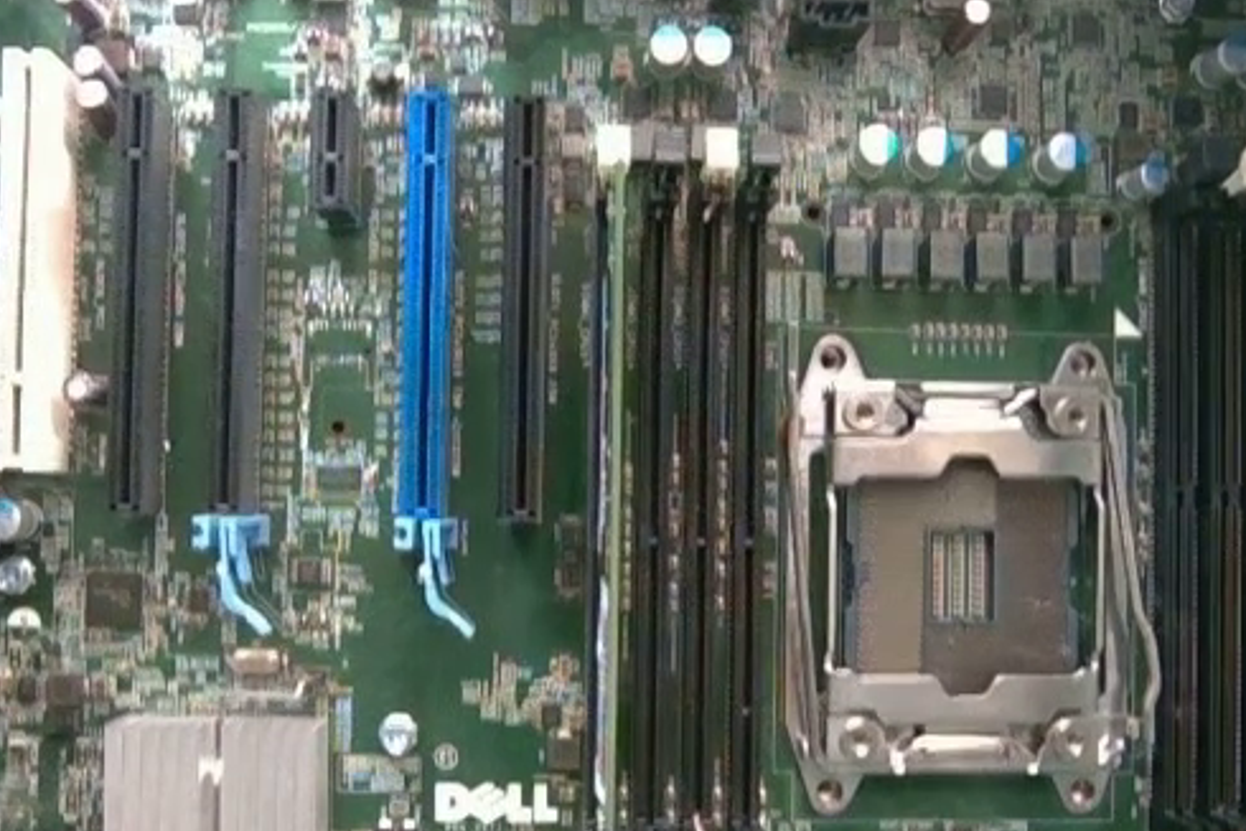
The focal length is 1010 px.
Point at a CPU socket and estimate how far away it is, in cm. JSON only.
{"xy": [962, 562], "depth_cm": 21.7}
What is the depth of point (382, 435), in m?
0.217
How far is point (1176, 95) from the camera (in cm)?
22.3
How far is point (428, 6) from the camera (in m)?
0.219
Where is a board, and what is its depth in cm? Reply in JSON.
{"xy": [494, 715], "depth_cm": 21.5}
